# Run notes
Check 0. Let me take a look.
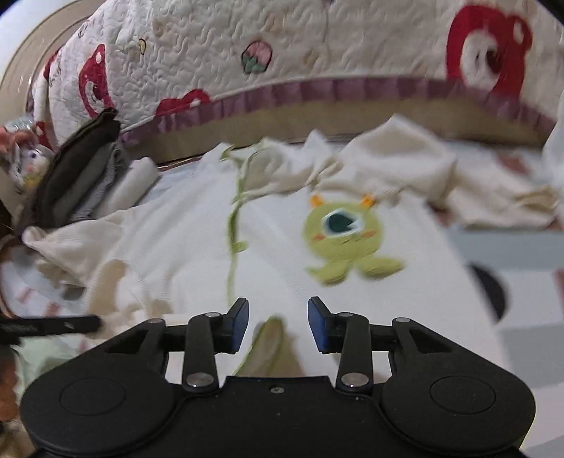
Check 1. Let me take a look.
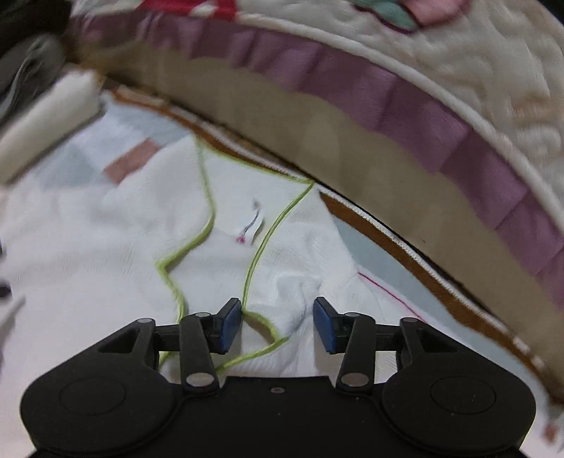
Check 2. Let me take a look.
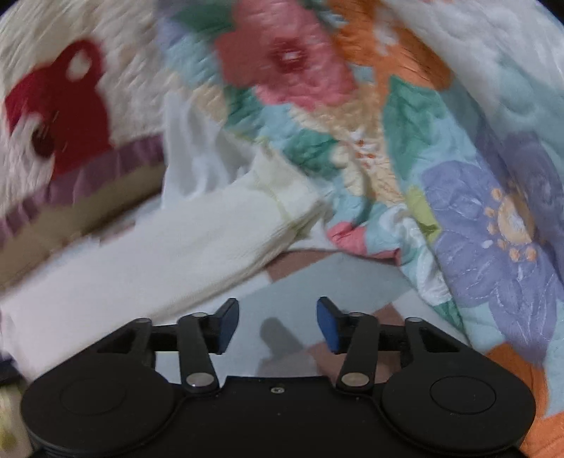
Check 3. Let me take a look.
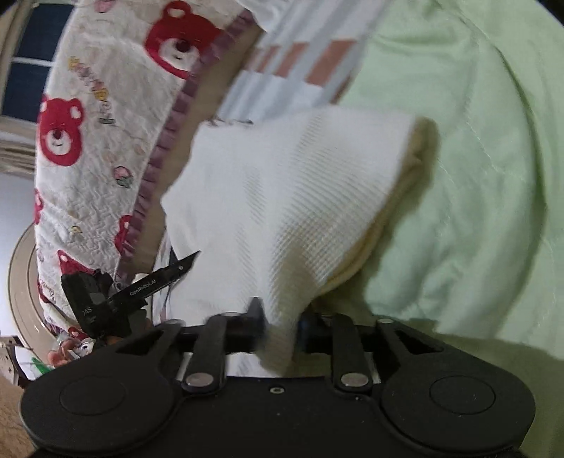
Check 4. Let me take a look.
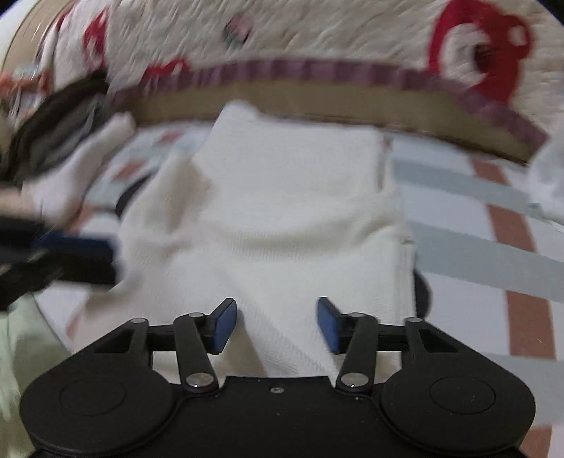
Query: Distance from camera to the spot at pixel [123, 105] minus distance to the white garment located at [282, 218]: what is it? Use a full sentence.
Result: The depth offset of the spot at pixel [123, 105] relative to the white garment located at [282, 218] is 15.2 in.
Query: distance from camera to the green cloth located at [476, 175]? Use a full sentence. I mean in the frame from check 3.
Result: The estimated depth of the green cloth located at [476, 175] from the camera is 3.6 in.
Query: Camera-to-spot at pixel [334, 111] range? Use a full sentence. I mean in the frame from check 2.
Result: Along the camera's viewing axis, the spot at pixel [334, 111] is 9.8 in out.
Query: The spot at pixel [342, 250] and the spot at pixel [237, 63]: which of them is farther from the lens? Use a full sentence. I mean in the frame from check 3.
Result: Between the spot at pixel [342, 250] and the spot at pixel [237, 63], the greater distance from the camera belongs to the spot at pixel [237, 63].
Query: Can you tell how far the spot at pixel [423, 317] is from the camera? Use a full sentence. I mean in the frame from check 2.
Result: Relative to the camera, the spot at pixel [423, 317] sits at a depth of 6.1 in.
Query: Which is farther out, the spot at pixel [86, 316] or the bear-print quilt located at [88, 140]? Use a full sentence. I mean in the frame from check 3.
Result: Of the two, the spot at pixel [86, 316] and the bear-print quilt located at [88, 140], the farther is the bear-print quilt located at [88, 140].
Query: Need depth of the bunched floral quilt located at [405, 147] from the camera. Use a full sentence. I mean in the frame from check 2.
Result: In camera coordinates, the bunched floral quilt located at [405, 147] has a depth of 7.8 in.
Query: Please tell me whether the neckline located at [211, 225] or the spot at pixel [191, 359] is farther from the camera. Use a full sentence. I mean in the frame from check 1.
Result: Out of the neckline located at [211, 225] and the spot at pixel [191, 359], the one further from the camera is the neckline located at [211, 225].
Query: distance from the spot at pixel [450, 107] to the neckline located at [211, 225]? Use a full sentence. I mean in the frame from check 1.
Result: The vector from the spot at pixel [450, 107] to the neckline located at [211, 225] has a length of 7.4 in.
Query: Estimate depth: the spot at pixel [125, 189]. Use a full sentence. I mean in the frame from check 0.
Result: Relative to the camera, the spot at pixel [125, 189] sits at a depth of 20.1 in.
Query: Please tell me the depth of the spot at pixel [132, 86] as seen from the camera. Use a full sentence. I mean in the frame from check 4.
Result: The z-distance from the camera to the spot at pixel [132, 86] is 21.6 in.
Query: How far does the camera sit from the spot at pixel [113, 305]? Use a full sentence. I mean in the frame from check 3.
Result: The camera is separated from the spot at pixel [113, 305] by 10.8 in.
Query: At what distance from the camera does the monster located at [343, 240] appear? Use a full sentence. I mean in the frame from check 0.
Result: The range from the camera to the monster located at [343, 240] is 11.3 in.
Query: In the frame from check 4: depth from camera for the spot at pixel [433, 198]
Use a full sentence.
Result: The spot at pixel [433, 198] sits 10.9 in from the camera.
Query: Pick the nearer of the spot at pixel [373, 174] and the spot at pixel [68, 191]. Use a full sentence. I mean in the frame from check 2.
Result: The nearer to the camera, of the spot at pixel [373, 174] and the spot at pixel [68, 191], is the spot at pixel [373, 174].
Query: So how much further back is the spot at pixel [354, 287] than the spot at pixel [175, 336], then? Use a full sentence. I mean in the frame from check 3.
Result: With the spot at pixel [175, 336] set to zero depth, the spot at pixel [354, 287] sits at 1.8 in.
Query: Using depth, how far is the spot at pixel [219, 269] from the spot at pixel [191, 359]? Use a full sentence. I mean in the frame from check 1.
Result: The spot at pixel [219, 269] and the spot at pixel [191, 359] sit about 4.3 in from each other.
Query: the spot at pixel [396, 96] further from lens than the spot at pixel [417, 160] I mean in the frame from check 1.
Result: No.
